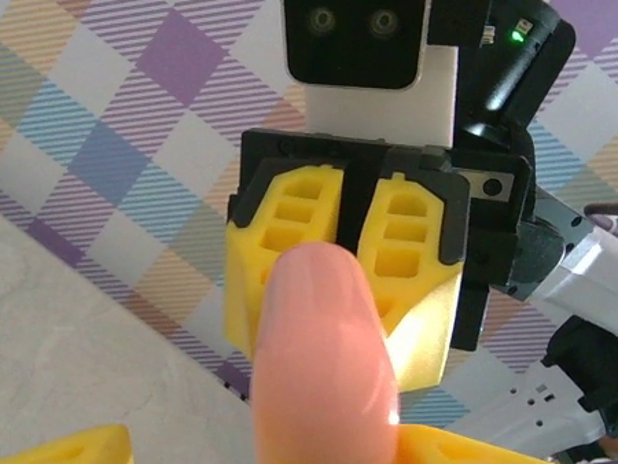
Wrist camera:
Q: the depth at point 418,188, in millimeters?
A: roughly 156 mm
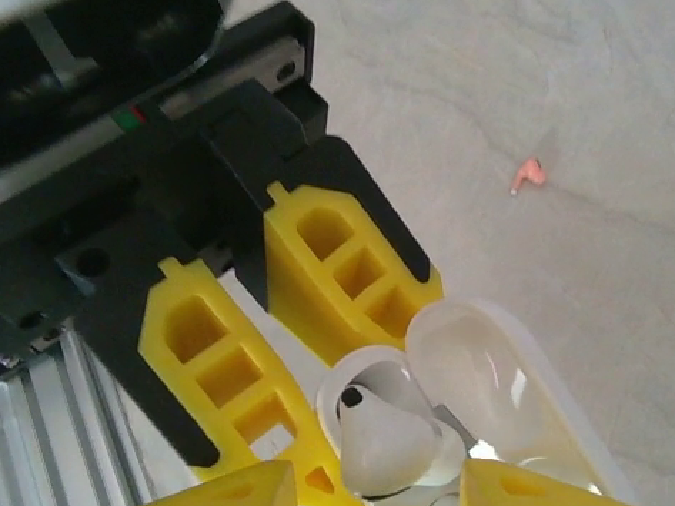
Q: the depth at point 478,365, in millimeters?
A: roughly 96 mm
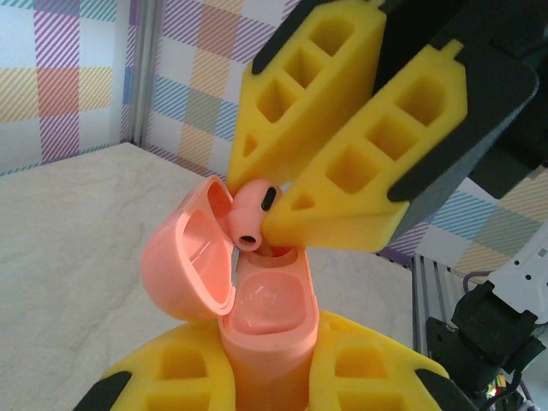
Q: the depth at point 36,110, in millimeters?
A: roughly 597 mm
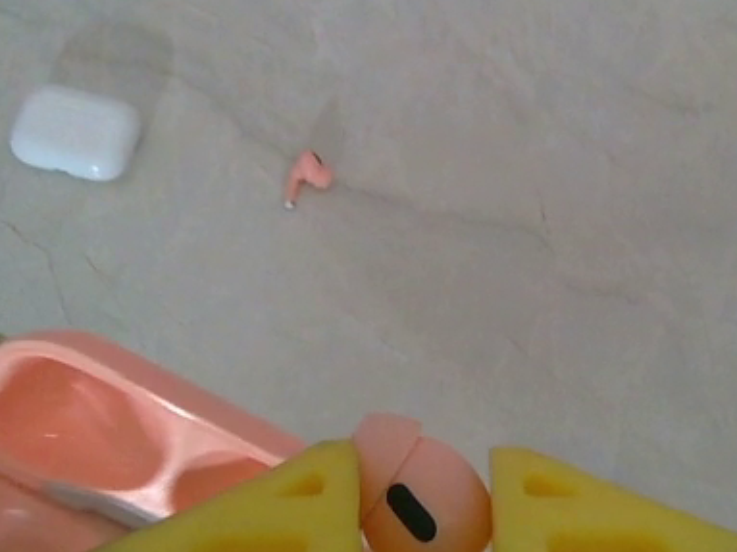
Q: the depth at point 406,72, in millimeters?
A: roughly 434 mm
